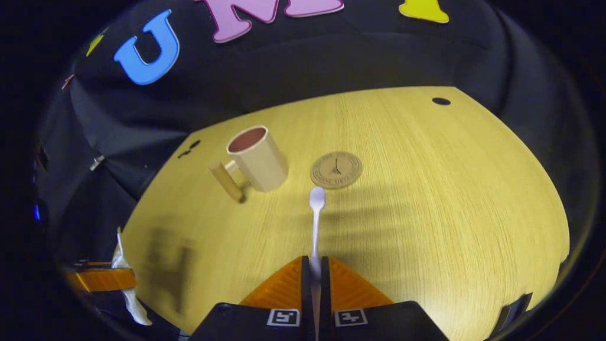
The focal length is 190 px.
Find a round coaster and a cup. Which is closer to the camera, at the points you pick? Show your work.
Round coaster: pixel (337, 168), depth ≈ 32.6 cm
Cup: pixel (258, 159), depth ≈ 28.5 cm
Compare the depths: 28.5 < 32.6
Answer: cup
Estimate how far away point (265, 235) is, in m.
0.267
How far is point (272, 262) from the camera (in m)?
0.231
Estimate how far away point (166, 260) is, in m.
0.271
